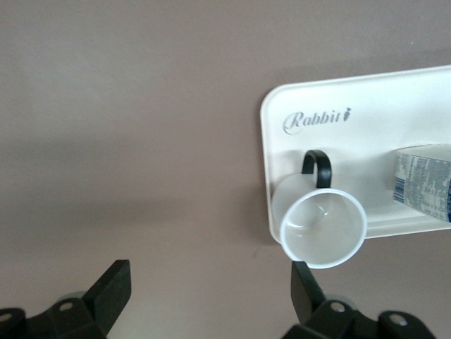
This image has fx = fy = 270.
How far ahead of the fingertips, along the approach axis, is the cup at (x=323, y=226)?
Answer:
20.9 cm along the approach axis.
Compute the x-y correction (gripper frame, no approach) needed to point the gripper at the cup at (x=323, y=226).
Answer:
The gripper should go 14.2 cm to the right and 3.0 cm down.
